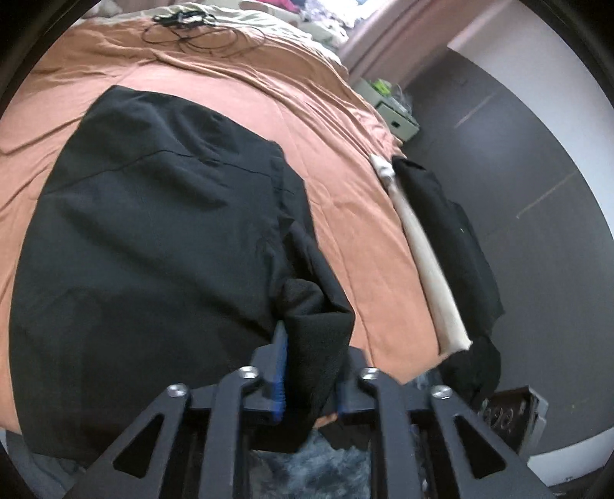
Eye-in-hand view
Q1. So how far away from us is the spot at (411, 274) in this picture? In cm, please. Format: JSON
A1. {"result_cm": 38.6}

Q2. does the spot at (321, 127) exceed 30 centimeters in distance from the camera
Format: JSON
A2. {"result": true}

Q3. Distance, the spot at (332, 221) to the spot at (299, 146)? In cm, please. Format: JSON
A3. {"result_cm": 17.2}

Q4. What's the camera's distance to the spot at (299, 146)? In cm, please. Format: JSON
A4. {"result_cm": 39.2}

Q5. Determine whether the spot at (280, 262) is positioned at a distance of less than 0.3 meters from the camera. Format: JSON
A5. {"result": true}

